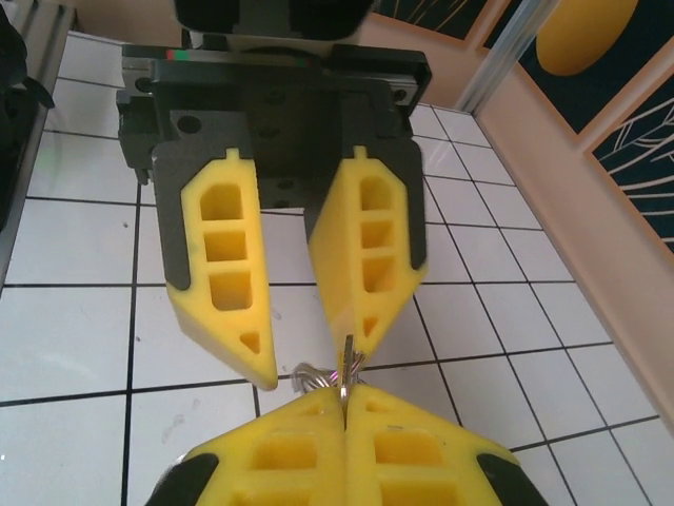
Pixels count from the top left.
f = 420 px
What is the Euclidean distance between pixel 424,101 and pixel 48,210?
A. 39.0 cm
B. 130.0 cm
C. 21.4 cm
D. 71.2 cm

D. 71.2 cm

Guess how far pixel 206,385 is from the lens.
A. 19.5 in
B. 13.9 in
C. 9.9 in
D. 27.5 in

B. 13.9 in

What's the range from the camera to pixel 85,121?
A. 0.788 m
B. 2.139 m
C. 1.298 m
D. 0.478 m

D. 0.478 m

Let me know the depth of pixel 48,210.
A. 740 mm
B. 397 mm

B. 397 mm

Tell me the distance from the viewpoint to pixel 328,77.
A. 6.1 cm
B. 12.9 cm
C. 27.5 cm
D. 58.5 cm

B. 12.9 cm

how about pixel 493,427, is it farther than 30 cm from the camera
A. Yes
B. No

A. Yes

